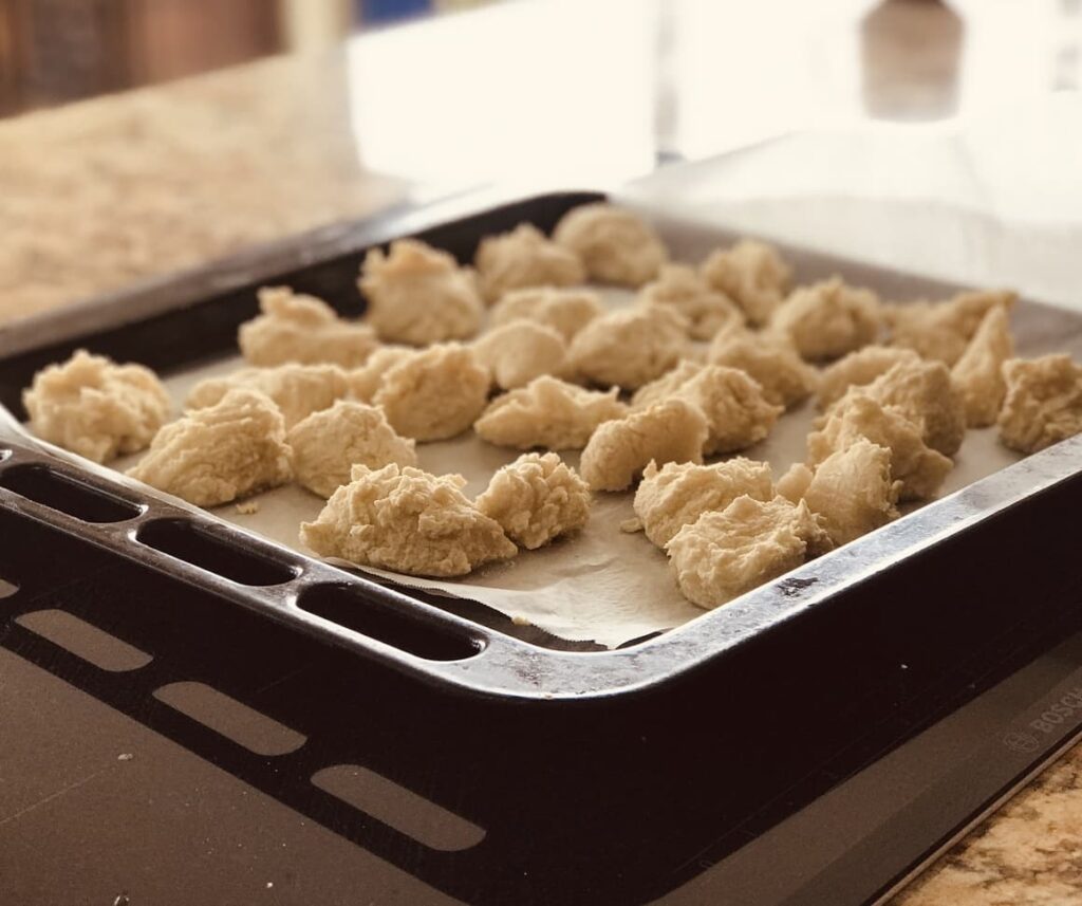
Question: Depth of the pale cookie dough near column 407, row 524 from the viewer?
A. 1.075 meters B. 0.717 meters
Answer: B

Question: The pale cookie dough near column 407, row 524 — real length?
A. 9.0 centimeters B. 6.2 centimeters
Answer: B

